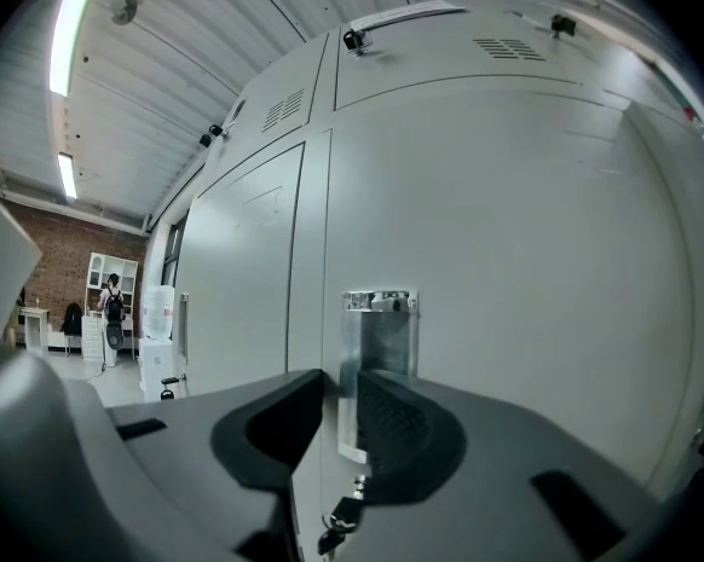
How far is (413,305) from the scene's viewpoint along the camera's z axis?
0.089m

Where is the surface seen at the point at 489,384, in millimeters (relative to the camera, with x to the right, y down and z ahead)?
(65, 49, 69)

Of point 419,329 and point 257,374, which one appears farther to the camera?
point 257,374

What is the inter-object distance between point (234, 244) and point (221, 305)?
6.3 centimetres

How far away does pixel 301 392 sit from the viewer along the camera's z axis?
0.271ft

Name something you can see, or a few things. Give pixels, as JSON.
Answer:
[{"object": "locker door", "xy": [521, 253]}]

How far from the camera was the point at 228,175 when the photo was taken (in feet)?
0.671

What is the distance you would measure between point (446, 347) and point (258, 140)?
0.293 metres

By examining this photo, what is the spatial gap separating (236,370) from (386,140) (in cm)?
22.5

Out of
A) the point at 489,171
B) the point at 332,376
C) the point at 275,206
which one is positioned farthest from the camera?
the point at 275,206

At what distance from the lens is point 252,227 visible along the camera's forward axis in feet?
0.505

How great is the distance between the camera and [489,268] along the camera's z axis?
7.7 centimetres

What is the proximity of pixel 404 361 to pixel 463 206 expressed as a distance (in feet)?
0.290

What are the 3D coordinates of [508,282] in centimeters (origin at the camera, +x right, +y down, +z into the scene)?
(7.4, 0.1, 7.2)

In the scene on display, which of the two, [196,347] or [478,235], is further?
[196,347]

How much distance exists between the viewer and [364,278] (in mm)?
102

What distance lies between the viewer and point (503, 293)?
0.239 ft

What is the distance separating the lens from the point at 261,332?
13.0cm
